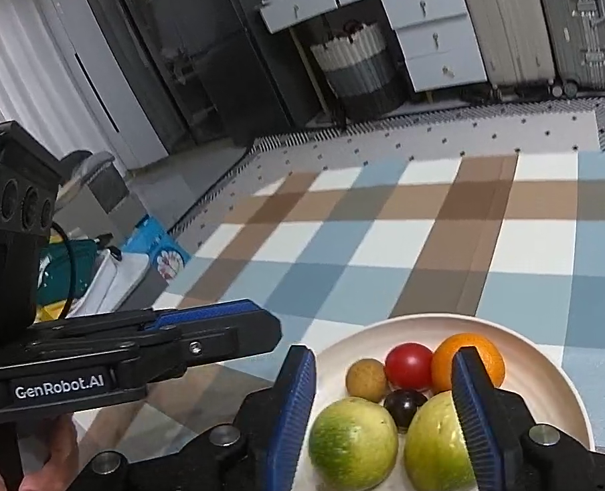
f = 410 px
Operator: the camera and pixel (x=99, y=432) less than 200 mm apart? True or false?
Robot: false
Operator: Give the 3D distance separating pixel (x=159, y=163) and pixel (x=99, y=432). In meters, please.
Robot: About 3.210 m.
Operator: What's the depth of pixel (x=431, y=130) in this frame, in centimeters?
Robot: Close to 153.2 cm.
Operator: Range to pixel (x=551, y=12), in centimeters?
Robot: 115.3 cm.
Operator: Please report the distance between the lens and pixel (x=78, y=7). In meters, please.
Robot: The depth is 2.443 m.
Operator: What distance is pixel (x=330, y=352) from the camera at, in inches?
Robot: 10.5 in or so.
